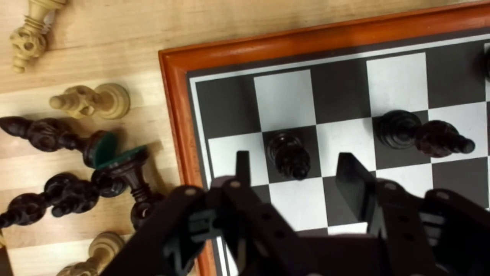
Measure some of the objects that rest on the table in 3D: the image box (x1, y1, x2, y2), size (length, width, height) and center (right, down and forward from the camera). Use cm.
1. light wooden chess piece: [49, 84, 130, 119], [2.4, 2.0, 6.6], [-10.0, -2.4, 19.0] cm

